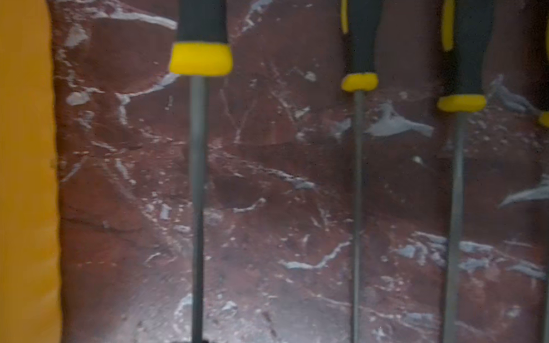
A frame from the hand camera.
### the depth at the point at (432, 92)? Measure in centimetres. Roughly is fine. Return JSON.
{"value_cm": 18}

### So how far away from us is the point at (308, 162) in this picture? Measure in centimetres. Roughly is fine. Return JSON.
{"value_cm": 18}

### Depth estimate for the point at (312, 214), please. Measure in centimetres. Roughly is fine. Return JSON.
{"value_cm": 18}

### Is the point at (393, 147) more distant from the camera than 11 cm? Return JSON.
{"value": true}

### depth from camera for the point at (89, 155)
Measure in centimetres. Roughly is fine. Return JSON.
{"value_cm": 18}

